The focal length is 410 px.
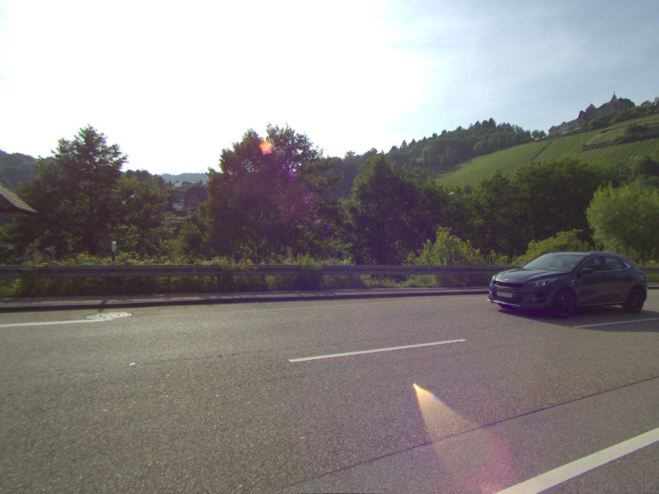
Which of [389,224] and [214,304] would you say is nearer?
[214,304]

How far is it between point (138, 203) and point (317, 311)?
1846 centimetres

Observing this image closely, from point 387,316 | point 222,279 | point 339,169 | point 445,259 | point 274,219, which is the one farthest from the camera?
point 339,169

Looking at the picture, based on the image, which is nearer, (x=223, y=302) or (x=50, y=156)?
(x=223, y=302)

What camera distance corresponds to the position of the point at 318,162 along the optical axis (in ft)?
112

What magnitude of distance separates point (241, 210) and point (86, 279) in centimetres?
1595

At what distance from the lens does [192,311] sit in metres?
8.40

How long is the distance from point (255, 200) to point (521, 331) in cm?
2213

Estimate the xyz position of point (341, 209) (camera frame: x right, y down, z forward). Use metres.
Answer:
(1.06, -3.12, 35.12)

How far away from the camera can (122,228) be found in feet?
79.6

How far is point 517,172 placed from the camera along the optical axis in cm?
5991

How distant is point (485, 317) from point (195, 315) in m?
5.88

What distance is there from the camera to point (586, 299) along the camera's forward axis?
947cm

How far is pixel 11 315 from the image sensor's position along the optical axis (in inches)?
303

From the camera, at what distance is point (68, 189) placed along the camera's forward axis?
2319 centimetres

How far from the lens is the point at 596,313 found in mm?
9196

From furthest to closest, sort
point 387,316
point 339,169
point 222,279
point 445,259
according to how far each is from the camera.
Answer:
point 339,169 → point 445,259 → point 222,279 → point 387,316

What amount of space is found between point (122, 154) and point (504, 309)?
23462mm

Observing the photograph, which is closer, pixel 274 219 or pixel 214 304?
pixel 214 304

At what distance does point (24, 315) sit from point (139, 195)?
17656 mm

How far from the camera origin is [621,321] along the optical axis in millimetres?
8152

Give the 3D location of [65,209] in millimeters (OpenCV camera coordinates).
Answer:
(-13310, -1818, 20945)

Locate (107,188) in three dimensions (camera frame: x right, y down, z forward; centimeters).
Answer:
(-1260, -320, 2349)
